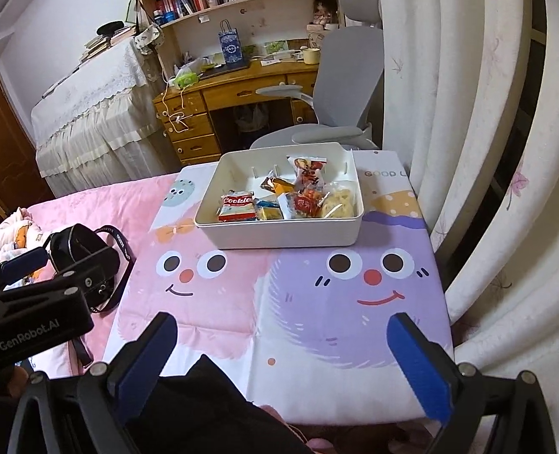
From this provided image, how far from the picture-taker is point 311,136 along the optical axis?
28.76 inches

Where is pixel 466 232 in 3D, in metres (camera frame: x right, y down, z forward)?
(0.391, 0.007, 0.435)

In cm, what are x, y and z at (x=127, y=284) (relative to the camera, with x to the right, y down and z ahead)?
(-35.8, 13.1, 51.8)

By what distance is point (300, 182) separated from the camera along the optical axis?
1.841ft

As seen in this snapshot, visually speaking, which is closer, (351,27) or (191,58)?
(351,27)

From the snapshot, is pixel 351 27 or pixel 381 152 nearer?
pixel 381 152

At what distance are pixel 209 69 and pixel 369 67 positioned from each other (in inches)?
46.79

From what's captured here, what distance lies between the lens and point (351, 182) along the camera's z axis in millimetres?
473

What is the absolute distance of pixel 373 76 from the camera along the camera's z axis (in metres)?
0.703

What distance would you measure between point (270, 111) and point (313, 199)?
1488 mm

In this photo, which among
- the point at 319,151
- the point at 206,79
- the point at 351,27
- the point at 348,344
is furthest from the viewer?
the point at 206,79

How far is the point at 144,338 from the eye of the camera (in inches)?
3.46

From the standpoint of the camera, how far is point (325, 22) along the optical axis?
1.226 metres

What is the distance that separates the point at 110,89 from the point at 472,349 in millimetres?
2045

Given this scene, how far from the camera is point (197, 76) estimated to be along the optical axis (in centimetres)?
131.5

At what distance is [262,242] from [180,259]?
0.197 meters

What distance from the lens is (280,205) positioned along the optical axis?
510 mm

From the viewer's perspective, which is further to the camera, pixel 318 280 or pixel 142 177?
pixel 142 177

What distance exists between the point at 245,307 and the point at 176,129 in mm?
1425

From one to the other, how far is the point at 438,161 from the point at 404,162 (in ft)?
0.987

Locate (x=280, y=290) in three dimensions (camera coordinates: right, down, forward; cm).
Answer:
(0.2, 11.2, 44.7)

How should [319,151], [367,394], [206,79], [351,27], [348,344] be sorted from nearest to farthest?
[367,394], [348,344], [319,151], [351,27], [206,79]

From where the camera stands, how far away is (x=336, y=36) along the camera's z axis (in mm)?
875
